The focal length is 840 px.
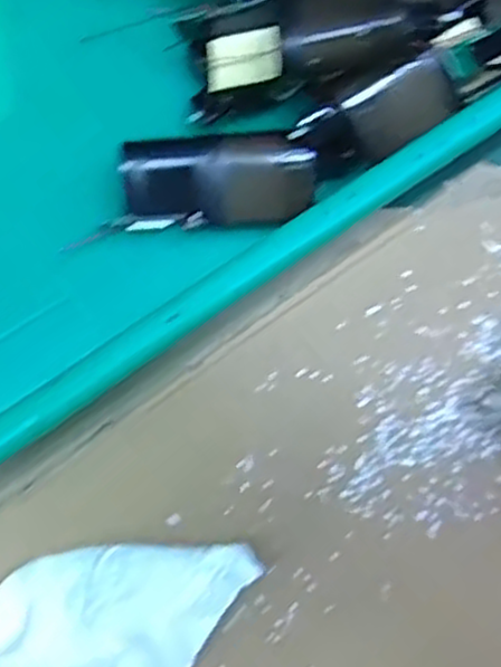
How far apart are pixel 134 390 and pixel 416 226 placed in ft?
0.428

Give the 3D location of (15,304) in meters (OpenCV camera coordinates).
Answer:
(-0.092, -0.012, 0.322)

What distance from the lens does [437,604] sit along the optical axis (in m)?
0.323

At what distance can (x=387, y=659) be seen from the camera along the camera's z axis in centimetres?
31.8

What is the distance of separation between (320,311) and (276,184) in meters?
0.053

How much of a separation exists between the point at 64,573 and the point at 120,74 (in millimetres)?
193

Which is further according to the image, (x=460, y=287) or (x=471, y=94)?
(x=460, y=287)

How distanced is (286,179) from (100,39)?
10.1cm

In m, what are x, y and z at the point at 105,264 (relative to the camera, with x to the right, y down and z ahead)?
(-0.057, -0.028, 0.326)

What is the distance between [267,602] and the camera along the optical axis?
12.54 inches

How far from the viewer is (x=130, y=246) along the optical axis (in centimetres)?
32.6

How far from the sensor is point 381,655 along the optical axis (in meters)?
0.318

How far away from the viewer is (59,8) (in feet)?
1.124

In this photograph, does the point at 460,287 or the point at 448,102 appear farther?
the point at 460,287

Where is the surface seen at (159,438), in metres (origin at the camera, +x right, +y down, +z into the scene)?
(-0.035, 0.039, 0.325)

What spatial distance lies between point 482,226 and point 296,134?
89 millimetres

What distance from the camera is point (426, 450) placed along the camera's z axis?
331 millimetres

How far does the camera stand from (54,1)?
1.126ft

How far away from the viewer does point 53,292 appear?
0.324 metres

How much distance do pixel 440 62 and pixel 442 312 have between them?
98 millimetres
